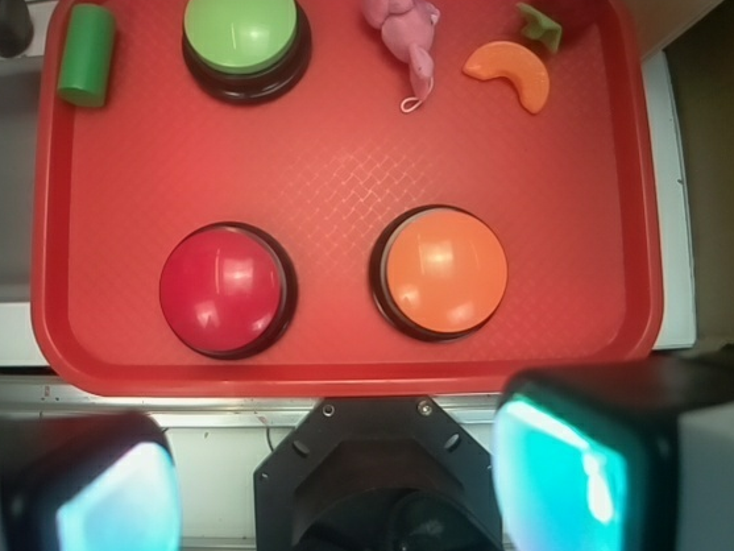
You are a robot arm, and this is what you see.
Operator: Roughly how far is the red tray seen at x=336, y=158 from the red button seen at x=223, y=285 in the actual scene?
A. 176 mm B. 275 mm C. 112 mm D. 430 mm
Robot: C
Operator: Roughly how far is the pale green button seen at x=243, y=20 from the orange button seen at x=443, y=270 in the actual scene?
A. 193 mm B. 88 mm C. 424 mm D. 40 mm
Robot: A
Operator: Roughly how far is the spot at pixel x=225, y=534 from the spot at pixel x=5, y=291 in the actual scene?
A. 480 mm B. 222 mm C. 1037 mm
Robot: B
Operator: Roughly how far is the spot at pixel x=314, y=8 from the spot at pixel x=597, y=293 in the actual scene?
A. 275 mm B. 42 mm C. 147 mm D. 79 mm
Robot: A
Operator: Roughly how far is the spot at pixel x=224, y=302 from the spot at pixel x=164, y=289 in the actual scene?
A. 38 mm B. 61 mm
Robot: A
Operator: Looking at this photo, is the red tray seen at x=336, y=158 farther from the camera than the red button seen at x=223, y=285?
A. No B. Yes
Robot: B
